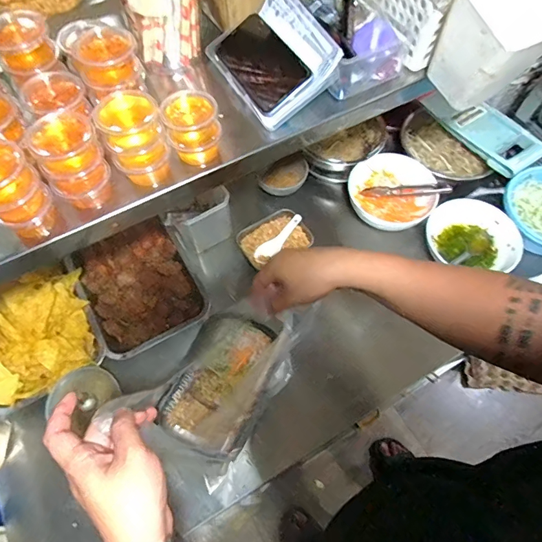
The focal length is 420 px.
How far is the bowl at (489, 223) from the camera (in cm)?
83.1
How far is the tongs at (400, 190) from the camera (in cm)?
84.9
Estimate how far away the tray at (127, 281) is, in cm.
80.4
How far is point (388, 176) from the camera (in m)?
0.83
